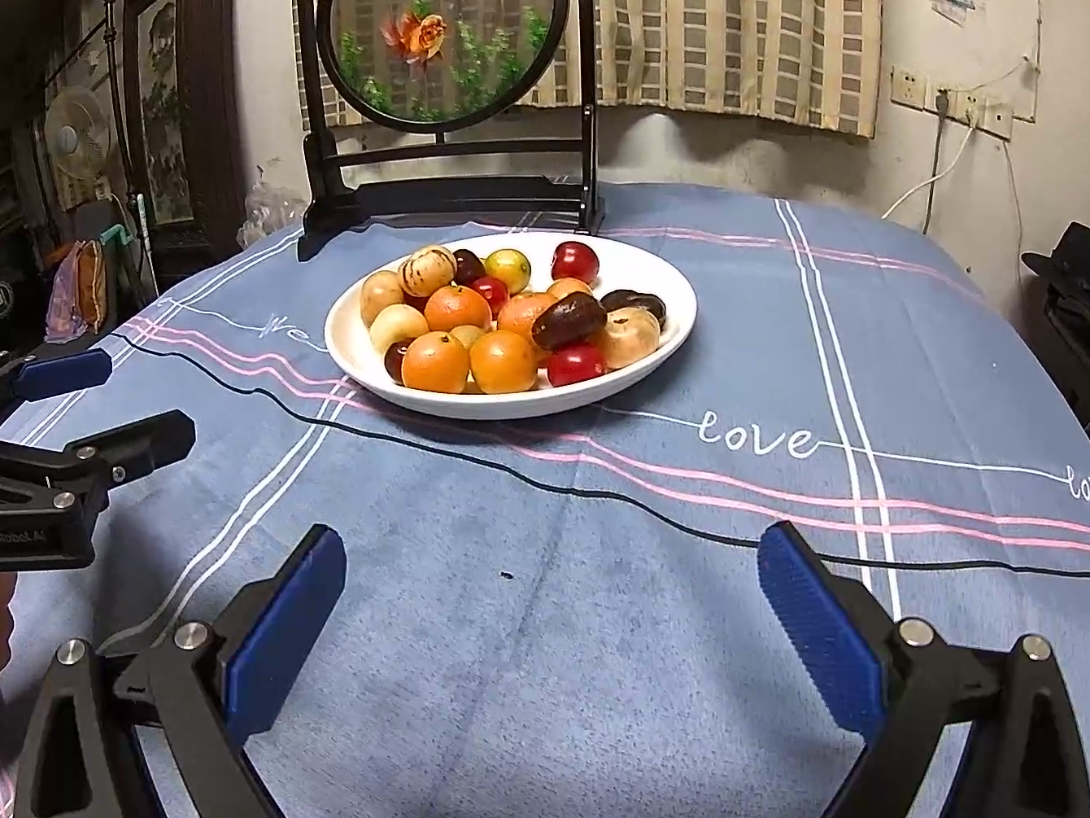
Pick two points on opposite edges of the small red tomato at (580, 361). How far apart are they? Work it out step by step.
True size: about 3.1 cm
Endpoints: (545, 372), (601, 356)
Size in the image = sqrt((601 - 545)^2 + (372 - 356)^2) = 58 px
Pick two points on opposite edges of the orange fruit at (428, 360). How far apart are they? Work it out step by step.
True size: about 3.6 cm
Endpoints: (404, 357), (469, 365)
Size in the image = sqrt((469 - 404)^2 + (365 - 357)^2) = 65 px
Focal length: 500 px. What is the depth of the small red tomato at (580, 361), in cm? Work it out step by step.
Depth = focal length * true size / size in the image = 500 * 3.1 / 58 = 26.7 cm
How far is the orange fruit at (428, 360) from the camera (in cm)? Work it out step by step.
Depth = focal length * true size / size in the image = 500 * 3.6 / 65 = 27.7 cm
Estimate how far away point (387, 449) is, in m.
0.265
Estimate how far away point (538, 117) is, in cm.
103.0
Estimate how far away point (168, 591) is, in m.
0.179
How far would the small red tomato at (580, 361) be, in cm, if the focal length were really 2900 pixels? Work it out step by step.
Depth = focal length * true size / size in the image = 2900 * 3.1 / 58 = 155.0 cm
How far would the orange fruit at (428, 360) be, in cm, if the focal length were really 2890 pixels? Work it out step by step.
Depth = focal length * true size / size in the image = 2890 * 3.6 / 65 = 160.1 cm
